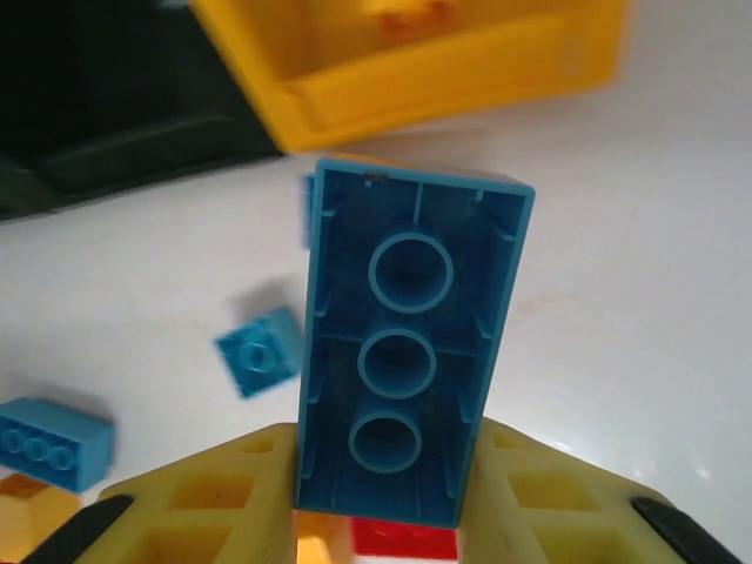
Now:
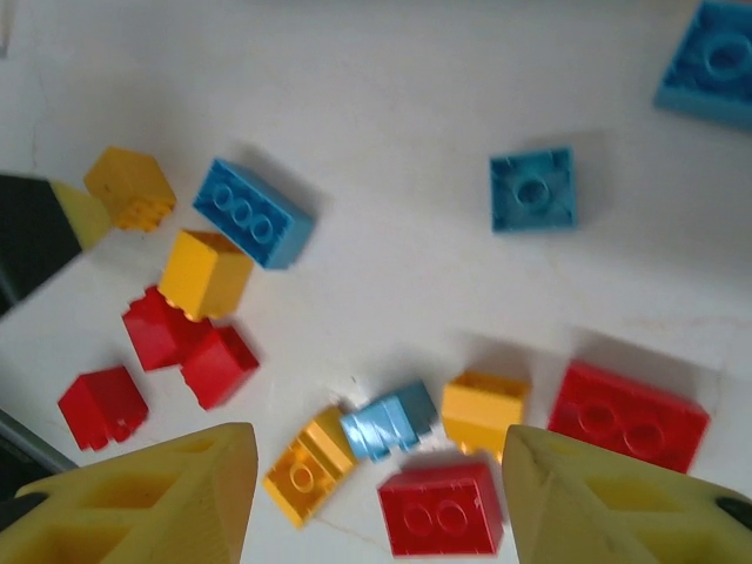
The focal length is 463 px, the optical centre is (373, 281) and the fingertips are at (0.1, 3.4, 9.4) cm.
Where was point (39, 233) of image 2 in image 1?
out of view
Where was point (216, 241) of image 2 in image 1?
[18, 487]
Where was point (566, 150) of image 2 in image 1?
[264, 318]
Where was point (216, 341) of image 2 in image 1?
out of view
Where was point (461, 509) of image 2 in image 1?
out of view
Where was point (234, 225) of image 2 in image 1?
[32, 462]
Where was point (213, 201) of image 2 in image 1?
[5, 448]
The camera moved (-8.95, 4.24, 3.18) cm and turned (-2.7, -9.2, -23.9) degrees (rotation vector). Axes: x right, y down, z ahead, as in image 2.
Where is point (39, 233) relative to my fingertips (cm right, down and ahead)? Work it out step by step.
Match in image 1: out of view, so can't triangulate
Depth: about 19.8 cm
Right of the camera: about -14.5 cm
Down from the camera: about -2.1 cm
From the fingertips = (right, down, depth) - fingertips = (-14.5, -2.1, 19.8) - (0.1, 3.4, 9.4) = (-14.6, -5.5, 10.4) cm
Would the fingertips close on that exact spot? no
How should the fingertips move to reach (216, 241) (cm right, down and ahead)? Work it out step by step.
Match in image 1: (18, 487)
Lens distortion: small
Without the rotation = (18, 487) rotated by (2.7, 9.2, 23.9) degrees = (85, 314)
Parallax in x = 85 - 216 = -131 px
Pixels from centre = 85 - 373 = -288 px
Depth = (focal length * move right - pixels from centre * move ahead) / parallax = (463 * (-8.95) - (-288) * 3.18) / (-131) = (-4143.85 - (-915.84)) / (-131) = -3228.01 / (-131) = 24.6 cm
Right of the camera = (x - centre x) * depth / focal length = (216 - 373) * 24.6 / 463 = -8.3 cm
Down from the camera = (y - centre y) * depth / focal length = (241 - 281) * 24.6 / 463 = -2.1 cm
From the fingertips = (right, down, depth) - fingertips = (-8.3, -2.1, 24.6) - (0.1, 3.4, 9.4) = (-8.4, -5.5, 15.2) cm
Would the fingertips close on that exact spot? no
